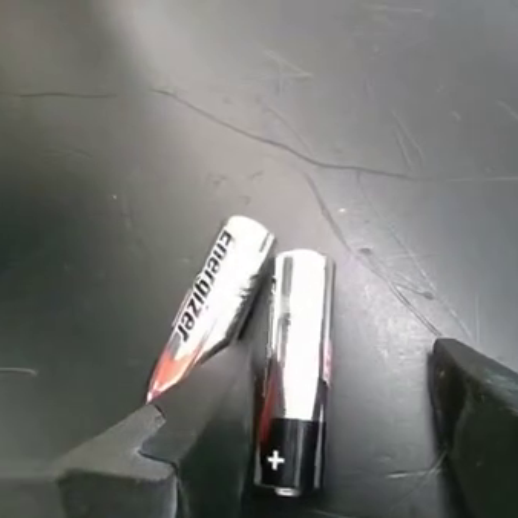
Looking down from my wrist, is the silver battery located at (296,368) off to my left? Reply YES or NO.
YES

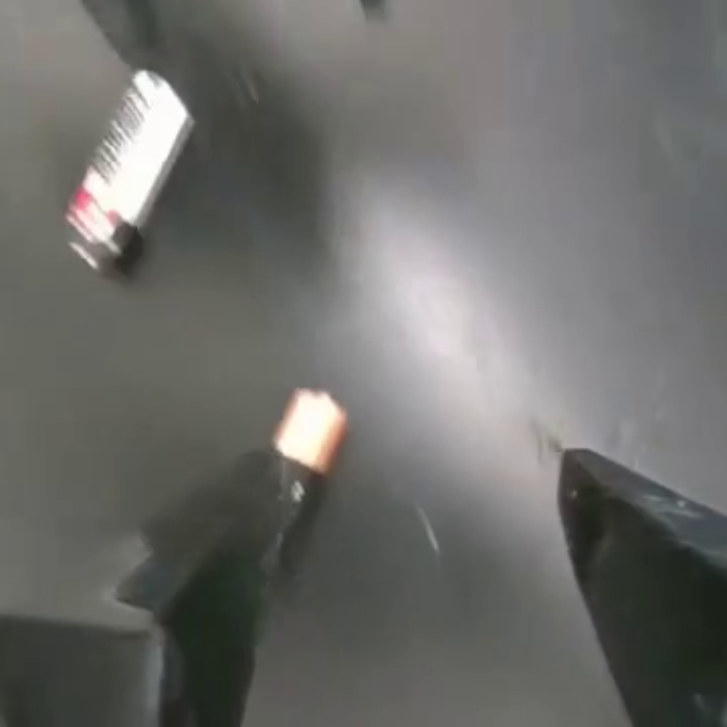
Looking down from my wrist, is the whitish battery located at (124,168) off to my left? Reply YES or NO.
YES

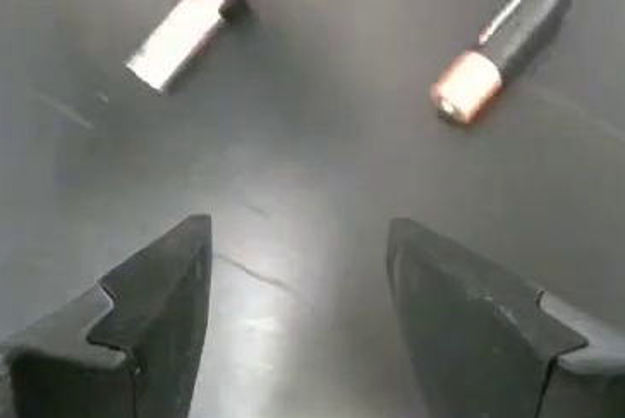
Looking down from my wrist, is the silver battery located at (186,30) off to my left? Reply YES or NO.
YES

